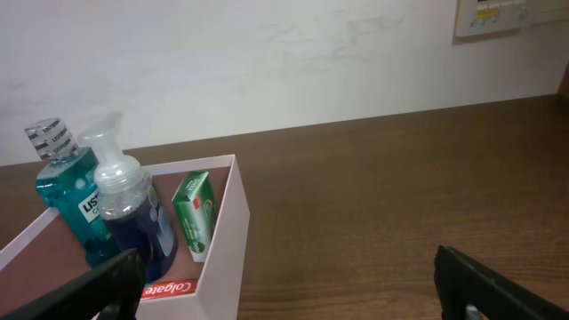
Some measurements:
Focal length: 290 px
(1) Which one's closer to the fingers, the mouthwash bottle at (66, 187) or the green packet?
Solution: The green packet
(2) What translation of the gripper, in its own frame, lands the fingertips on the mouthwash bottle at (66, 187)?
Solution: Left: 20.9 cm, down: 6.8 cm, forward: 16.6 cm
